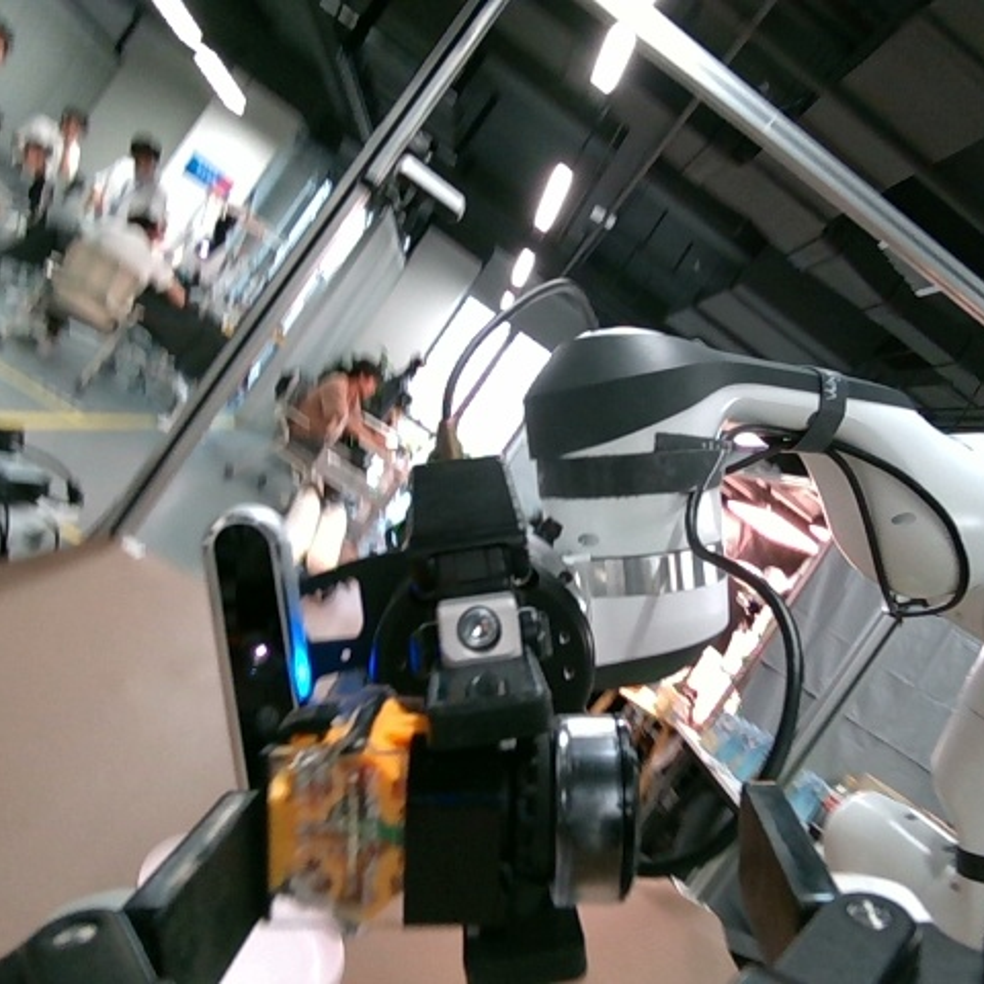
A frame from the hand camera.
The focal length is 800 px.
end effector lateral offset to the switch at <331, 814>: left by 0.033 meters
